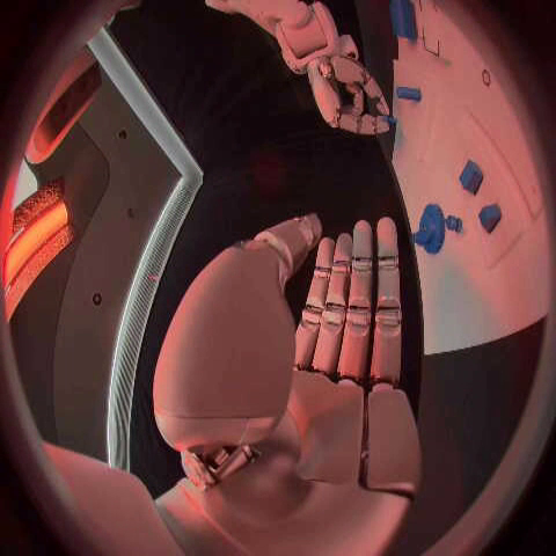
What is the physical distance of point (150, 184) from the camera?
3.514ft

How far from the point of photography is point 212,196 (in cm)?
114.5

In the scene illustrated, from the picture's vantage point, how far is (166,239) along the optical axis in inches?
47.84

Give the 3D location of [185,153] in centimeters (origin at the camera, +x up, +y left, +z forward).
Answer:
(106.2, 100.0, 130.1)

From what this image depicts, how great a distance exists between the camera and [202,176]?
4.643 ft

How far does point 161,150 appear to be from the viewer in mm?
1107

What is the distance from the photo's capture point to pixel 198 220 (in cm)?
115.1

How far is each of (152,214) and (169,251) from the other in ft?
1.111

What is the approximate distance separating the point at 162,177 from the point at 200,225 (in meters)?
0.716

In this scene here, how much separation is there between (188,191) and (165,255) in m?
0.560

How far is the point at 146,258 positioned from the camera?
1080mm

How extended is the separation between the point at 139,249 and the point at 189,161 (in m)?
0.888

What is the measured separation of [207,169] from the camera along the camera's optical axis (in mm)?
1396

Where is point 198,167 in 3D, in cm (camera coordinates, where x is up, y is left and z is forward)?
(94.5, 86.6, 139.5)

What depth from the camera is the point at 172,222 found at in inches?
49.06

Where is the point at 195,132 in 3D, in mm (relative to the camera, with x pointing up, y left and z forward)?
(1101, 799, 1116)

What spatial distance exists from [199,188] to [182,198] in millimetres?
194
